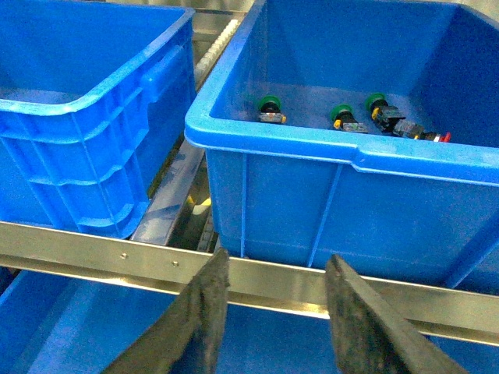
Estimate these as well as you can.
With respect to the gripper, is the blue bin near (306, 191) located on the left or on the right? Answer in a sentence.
To center on the blue bin near (306, 191), the arm must translate right.

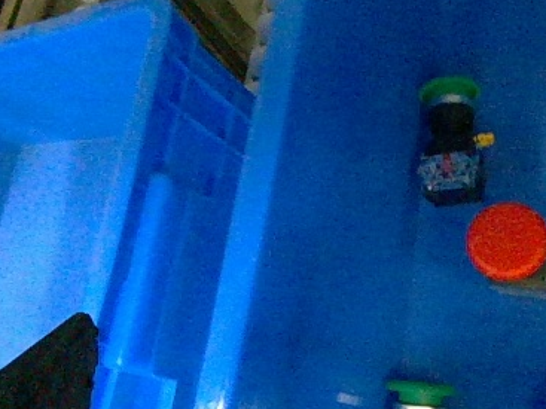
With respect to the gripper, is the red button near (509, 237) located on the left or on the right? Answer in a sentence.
To center on the red button near (509, 237), the arm must translate right.

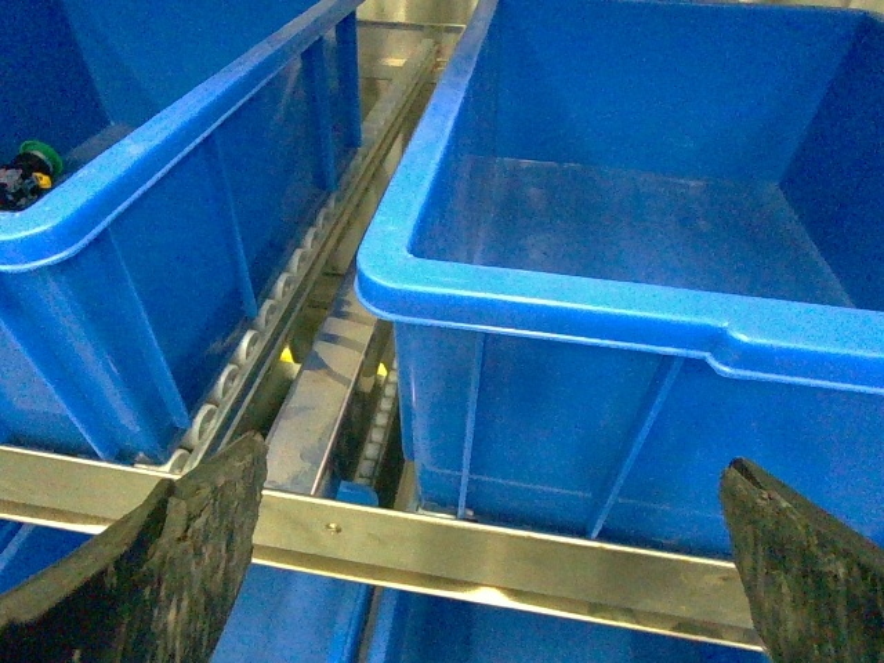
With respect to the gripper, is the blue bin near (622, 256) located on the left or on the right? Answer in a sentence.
To center on the blue bin near (622, 256), the arm must translate right.

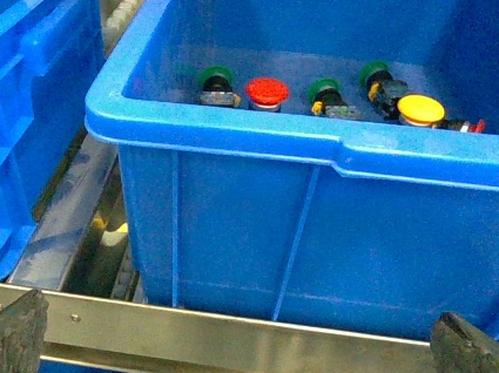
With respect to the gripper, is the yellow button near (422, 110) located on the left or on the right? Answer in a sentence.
To center on the yellow button near (422, 110), the arm must translate right.

